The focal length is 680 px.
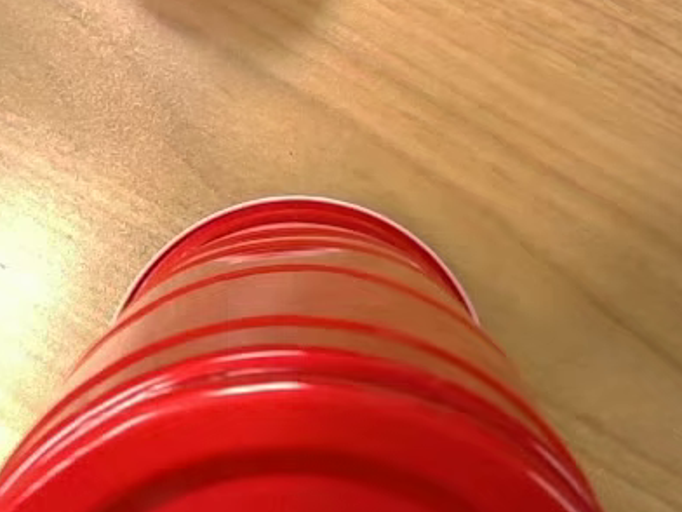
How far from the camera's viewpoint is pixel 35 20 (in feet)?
0.595

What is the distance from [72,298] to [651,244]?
158mm

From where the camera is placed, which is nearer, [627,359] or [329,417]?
[329,417]

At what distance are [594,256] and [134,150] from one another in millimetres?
128

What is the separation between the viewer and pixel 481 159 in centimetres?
18.7

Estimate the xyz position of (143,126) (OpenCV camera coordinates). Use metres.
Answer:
(-0.054, -0.035, 0.182)

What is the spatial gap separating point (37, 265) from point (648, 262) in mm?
166

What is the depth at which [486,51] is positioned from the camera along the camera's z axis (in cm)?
18.9

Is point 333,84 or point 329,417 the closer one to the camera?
point 329,417

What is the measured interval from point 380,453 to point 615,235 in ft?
0.480

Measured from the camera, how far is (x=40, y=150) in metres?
0.179

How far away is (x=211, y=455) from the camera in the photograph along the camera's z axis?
6.1 centimetres

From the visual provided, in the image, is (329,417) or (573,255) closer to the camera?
(329,417)

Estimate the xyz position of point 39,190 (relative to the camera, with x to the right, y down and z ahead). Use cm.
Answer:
(-8.2, -1.8, 17.9)

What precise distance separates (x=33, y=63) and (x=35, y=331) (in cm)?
7.4

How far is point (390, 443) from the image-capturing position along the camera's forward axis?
0.204 feet

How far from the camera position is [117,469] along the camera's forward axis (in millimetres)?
61

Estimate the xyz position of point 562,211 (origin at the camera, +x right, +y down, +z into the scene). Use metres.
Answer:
(0.060, -0.012, 0.188)

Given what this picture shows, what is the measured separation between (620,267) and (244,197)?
0.103 m

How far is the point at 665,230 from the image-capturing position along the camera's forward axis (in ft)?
0.622

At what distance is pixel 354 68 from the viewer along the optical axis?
0.612 feet
